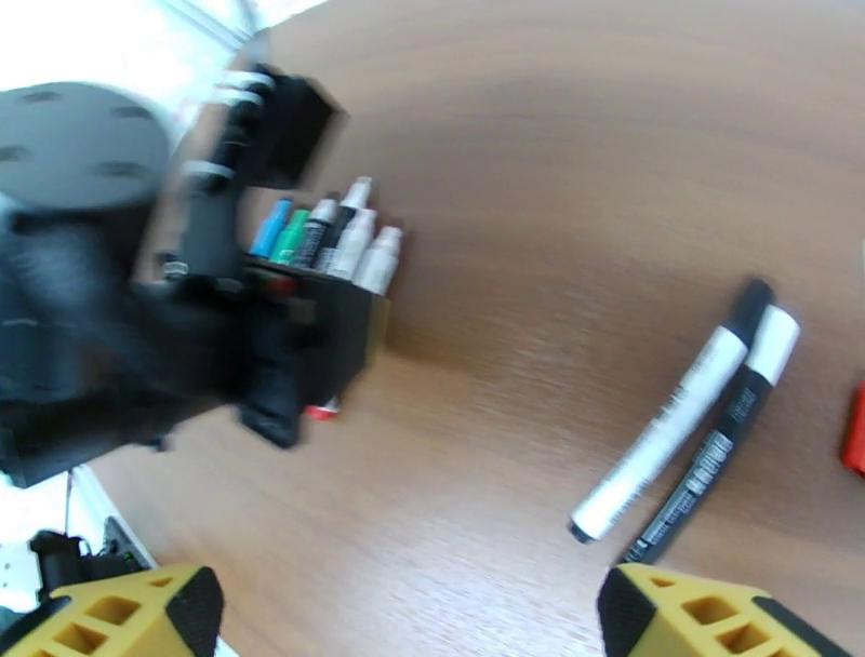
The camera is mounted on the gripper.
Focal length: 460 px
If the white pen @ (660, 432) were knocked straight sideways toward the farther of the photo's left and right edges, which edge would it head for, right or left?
left
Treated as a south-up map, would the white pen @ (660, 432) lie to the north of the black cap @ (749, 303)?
yes
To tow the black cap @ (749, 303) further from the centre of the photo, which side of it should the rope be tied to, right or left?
right
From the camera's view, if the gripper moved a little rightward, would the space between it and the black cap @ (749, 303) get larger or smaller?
smaller
